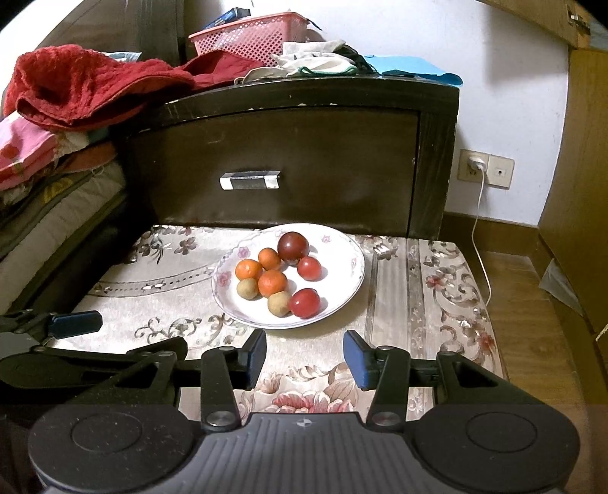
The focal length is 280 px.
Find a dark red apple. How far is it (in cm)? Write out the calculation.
Pixel: (292, 247)
Opposite edges: (279, 255), (305, 238)
Size in pixels = √((305 - 279)² + (255 - 238)²) = 31 px
Actual size ≈ 4.0 cm
Depth = focal length · actual size / size in pixels = 280 · 4.0 / 31 = 36.1 cm
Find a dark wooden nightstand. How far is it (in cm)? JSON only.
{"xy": [285, 151], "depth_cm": 35.3}
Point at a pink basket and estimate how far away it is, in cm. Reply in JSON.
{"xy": [247, 36], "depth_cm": 42.1}
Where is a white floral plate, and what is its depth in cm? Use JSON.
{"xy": [342, 247], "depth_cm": 36.0}
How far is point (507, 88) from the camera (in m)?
0.467
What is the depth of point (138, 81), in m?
0.281
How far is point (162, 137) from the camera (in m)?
0.371
